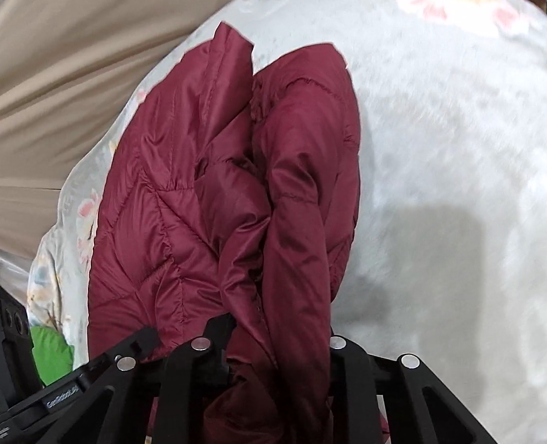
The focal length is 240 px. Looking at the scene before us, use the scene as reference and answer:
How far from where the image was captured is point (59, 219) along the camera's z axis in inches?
25.89

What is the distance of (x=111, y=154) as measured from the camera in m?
0.57

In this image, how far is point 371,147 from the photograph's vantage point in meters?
0.21

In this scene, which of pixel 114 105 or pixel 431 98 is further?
pixel 114 105

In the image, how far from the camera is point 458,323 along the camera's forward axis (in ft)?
0.48

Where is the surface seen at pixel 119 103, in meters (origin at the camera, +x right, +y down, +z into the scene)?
(-0.394, -0.314, 0.488)

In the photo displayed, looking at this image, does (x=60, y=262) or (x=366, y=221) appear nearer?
(x=366, y=221)

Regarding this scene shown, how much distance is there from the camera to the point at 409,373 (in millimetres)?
60

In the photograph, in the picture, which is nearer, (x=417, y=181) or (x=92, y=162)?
(x=417, y=181)

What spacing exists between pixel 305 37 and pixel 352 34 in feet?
0.23

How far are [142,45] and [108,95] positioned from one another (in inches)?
6.25

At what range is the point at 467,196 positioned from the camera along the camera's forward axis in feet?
0.52

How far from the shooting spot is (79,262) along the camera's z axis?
2.062 feet

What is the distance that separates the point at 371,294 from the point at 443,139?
155mm

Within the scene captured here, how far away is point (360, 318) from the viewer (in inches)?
7.44

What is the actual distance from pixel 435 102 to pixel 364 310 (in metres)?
0.21

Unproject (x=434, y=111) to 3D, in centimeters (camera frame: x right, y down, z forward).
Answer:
(15.2, -10.6, 17.7)

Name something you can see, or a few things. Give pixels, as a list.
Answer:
- bunched sleeve-and-body layers (296, 247)
